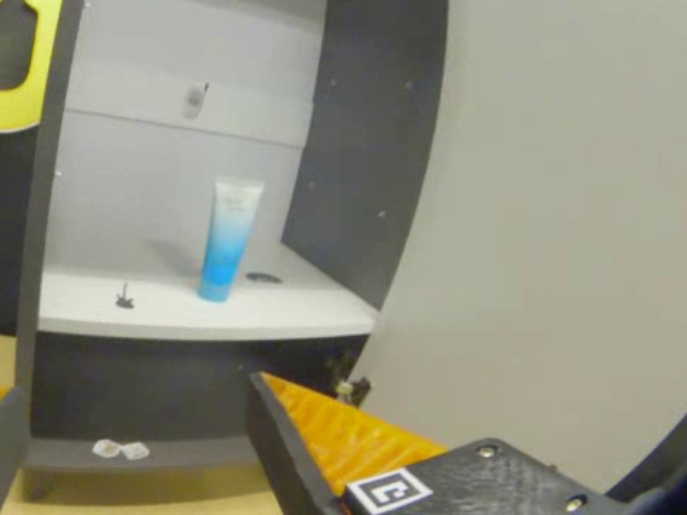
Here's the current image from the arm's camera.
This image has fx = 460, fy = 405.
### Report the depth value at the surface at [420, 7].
43.7 centimetres.

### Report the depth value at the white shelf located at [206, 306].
42.0 centimetres.

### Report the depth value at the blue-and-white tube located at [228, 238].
42.2 centimetres.

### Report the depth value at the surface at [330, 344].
54.7 centimetres.

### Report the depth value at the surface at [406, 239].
47.9 centimetres.

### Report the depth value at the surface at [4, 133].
62.6 centimetres.

